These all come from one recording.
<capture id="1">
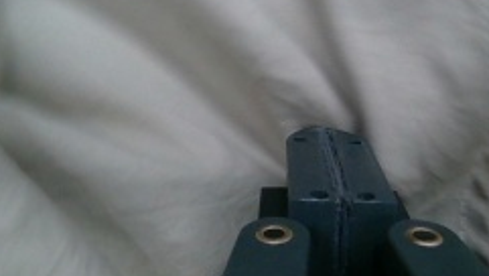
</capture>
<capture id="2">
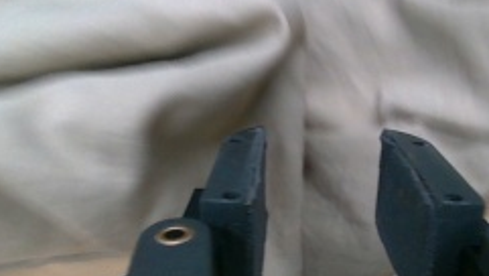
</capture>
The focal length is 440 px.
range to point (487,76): 143mm
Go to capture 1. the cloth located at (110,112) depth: 99mm
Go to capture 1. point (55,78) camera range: 100mm
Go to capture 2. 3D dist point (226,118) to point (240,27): 34mm
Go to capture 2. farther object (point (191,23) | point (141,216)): Point (191,23)
